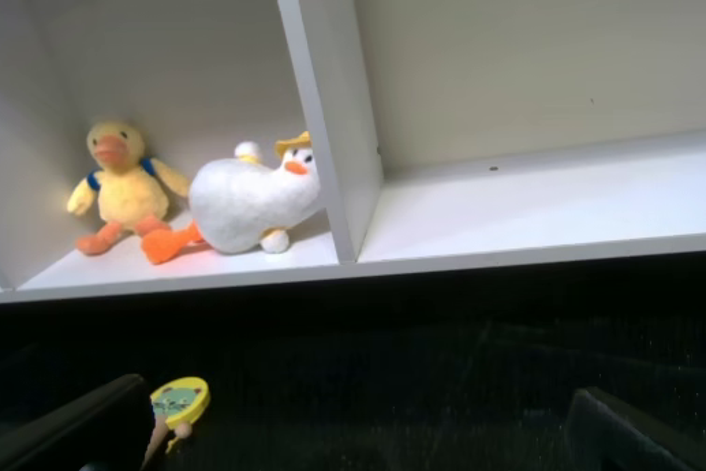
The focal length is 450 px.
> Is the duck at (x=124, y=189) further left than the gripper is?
yep
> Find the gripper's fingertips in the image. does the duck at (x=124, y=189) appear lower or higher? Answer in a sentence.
In the image, the duck at (x=124, y=189) appears higher than the gripper's fingertips.
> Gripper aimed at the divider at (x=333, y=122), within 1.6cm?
nope
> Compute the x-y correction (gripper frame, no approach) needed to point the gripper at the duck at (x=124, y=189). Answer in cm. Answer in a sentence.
The gripper should go 24.3cm left and 8.1cm down.
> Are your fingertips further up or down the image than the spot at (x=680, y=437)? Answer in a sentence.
The fingertips are further up in the image.
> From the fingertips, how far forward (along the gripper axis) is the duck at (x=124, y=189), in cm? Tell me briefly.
Still 33.6cm.
